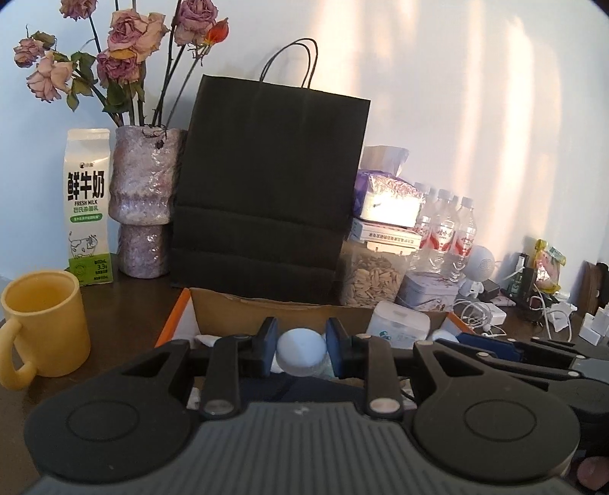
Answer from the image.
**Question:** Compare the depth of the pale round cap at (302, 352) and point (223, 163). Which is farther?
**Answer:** That would be point (223, 163).

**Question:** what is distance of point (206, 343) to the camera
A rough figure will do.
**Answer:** I'd say 27 cm.

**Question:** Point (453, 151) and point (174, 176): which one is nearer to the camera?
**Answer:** Point (174, 176) is nearer.

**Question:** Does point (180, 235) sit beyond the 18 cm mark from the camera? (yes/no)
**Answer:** yes

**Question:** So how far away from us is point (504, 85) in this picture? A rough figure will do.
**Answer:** 48 cm.

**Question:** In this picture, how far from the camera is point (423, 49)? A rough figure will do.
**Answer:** Estimated at 44 cm.

